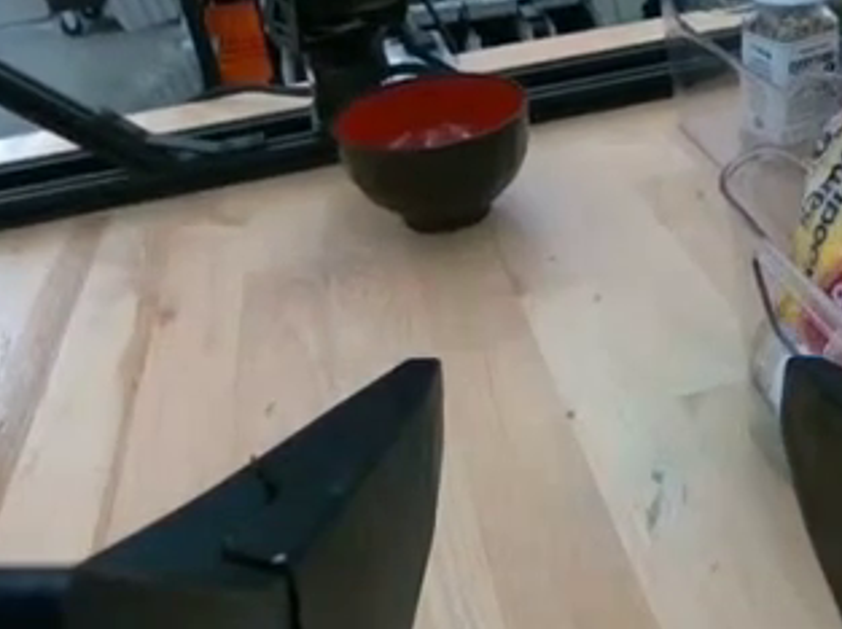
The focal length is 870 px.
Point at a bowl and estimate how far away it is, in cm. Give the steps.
Pixel: (472, 106)
Edge pixels: (340, 153), (525, 153)
Size in the image = 525 - 340 = 185 px
Actual size ≈ 10.3 cm
Depth = focal length × actual size / size in the image = 870 × 10.3 / 185 = 48.4 cm
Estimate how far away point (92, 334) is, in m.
0.460
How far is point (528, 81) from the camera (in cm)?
67.1
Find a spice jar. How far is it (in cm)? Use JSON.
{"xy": [800, 87], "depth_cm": 49.2}
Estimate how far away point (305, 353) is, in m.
0.426
